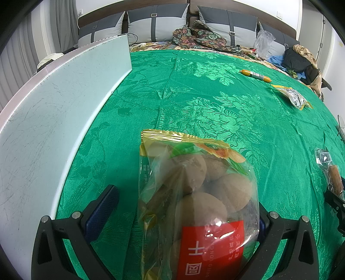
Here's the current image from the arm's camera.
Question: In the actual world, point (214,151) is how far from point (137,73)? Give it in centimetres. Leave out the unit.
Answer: 27.7

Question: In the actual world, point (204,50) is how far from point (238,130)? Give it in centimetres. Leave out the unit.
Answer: 80.6

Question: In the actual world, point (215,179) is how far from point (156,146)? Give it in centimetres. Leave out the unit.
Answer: 4.8

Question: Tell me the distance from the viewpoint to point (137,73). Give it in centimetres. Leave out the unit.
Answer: 26.4

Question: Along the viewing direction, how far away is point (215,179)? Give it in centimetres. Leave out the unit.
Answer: 6.8

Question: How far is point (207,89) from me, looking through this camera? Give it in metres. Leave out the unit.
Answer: 0.215

